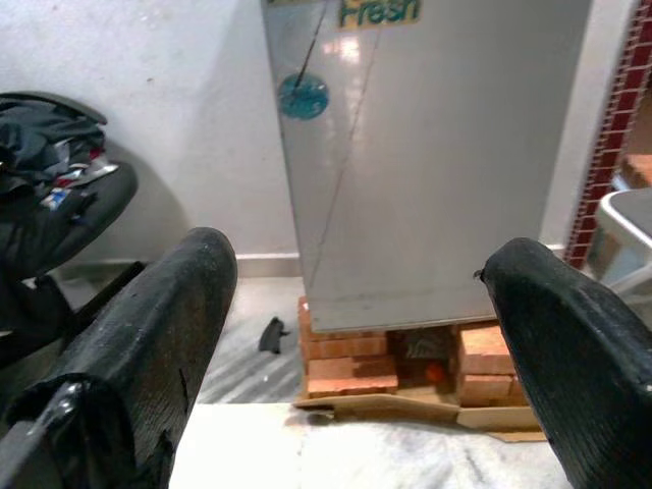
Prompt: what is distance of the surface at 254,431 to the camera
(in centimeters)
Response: about 92.8 centimeters

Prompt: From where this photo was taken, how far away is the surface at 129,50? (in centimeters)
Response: about 102.9 centimeters

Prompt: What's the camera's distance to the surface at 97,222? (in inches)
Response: about 36.3 inches

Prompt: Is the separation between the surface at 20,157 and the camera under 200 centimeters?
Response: yes

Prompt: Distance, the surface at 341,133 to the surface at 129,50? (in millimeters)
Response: about 720 millimeters

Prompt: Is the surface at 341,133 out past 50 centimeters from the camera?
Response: yes

